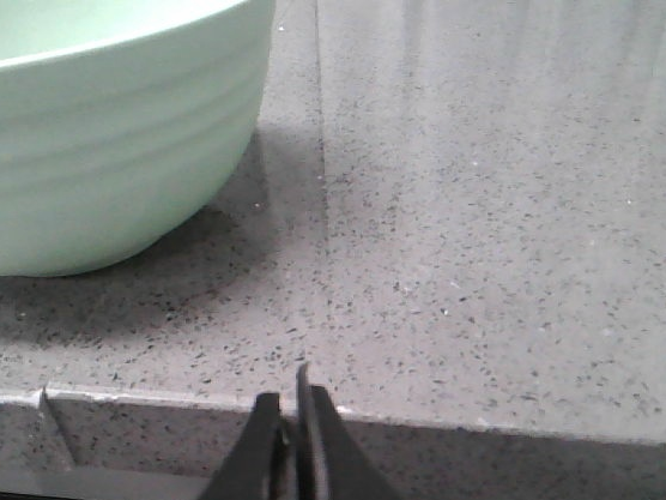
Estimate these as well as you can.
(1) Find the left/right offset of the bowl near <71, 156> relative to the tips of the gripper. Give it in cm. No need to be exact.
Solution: 6 cm left
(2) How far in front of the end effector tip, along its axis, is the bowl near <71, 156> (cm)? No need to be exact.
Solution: about 7 cm
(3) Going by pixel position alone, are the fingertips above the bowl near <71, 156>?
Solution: no
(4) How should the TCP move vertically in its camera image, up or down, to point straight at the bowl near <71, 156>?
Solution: up
